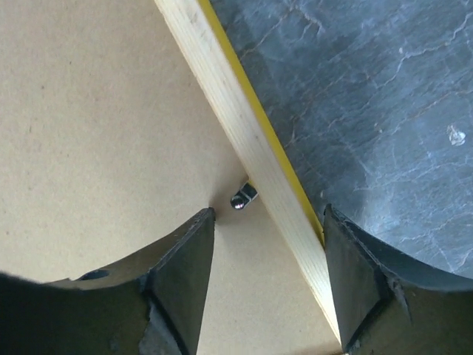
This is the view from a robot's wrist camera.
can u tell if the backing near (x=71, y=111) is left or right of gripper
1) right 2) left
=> 2
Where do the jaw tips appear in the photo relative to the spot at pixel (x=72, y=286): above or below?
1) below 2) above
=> 2
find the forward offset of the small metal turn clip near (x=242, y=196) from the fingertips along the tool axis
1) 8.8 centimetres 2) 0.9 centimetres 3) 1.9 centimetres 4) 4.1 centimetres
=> 2
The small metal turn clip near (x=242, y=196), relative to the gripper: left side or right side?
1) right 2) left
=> 2
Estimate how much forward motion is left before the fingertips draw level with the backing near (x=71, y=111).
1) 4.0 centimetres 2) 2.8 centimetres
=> 1
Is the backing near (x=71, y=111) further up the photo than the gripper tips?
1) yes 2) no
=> 1
